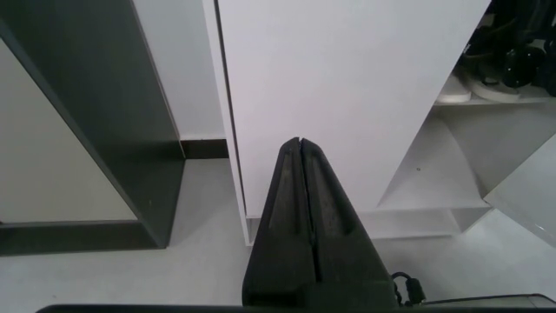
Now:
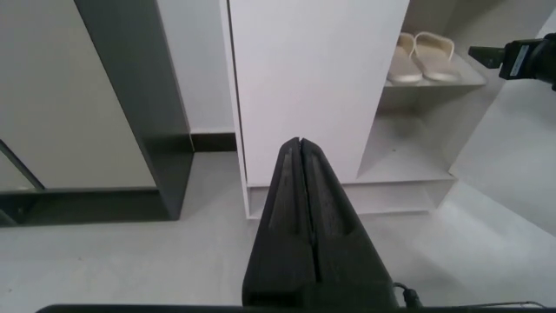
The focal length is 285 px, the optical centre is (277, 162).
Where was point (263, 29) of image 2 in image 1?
[269, 45]
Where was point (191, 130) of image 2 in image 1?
[181, 137]
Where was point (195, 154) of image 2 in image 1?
[187, 161]
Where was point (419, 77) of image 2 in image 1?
[467, 97]
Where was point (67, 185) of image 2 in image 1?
[30, 218]
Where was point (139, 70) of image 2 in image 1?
[106, 84]
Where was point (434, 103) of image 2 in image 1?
[470, 113]
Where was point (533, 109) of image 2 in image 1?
out of view
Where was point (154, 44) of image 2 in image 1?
[127, 44]
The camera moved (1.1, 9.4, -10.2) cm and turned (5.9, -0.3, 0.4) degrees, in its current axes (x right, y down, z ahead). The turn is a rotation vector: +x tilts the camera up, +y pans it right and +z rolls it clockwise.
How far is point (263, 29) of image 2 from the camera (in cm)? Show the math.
Same point in image 1: (269, 45)
Lens distortion: small
Without the rotation = (269, 45) rotated by (-5.9, 0.3, -0.4) degrees = (270, 78)
Parallax in y = 78 - 29 = 49 px
Pixels from centre = 78 - 162 = -84 px
Depth = (focal length * move down - pixels from centre * move ahead) / parallax = (285 * 9.4 - (-84) * (-10.2)) / 49 = (2679 - 856.8) / 49 = 1822.2 / 49 = 37.2 cm
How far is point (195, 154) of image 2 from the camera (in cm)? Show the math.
Same point in image 1: (187, 161)
Lens distortion: small
Without the rotation = (187, 161) rotated by (-5.9, 0.3, -0.4) degrees = (188, 191)
Parallax in y = 191 - 154 = 37 px
Pixels from centre = 191 - 162 = 29 px
Depth = (focal length * move down - pixels from centre * move ahead) / parallax = (285 * 9.4 - 29 * (-10.2)) / 37 = (2679 - (-295.8)) / 37 = 2974.8 / 37 = 80.4 cm
